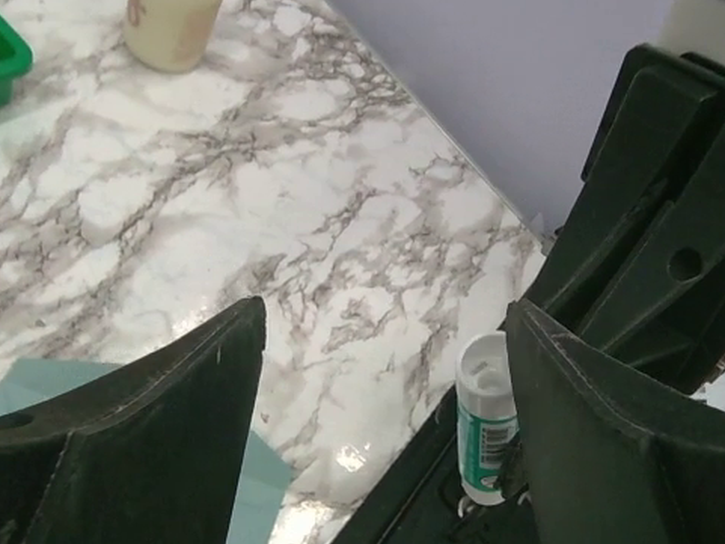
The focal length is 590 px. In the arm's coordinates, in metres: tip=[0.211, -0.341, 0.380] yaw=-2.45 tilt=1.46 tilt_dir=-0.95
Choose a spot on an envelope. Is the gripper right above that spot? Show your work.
Envelope: at (35, 382)
Spot straight below the gripper: (140, 504)
Error right in the image ≈ -0.088 m
Error up in the image ≈ 0.073 m
Image right, in the arm's axes = (cos(yaw), sin(yaw)) = (cos(-2.45), sin(-2.45)) = (-0.770, -0.638)
Image up, in the arm's axes = (-sin(yaw), cos(yaw)) = (0.638, -0.770)
Move = error right · image right + error up · image up = -0.088 · (-0.770, -0.638) + 0.073 · (0.638, -0.770) = (0.114, 0.000) m
Target = tip + move = (0.211, -0.341) + (0.114, 0.000) = (0.325, -0.341) m
Distance to move = √(0.114² + 0.000²) = 0.114 m
Lined up (within 0.02 m)? 0.114 ≥ 0.02, so no
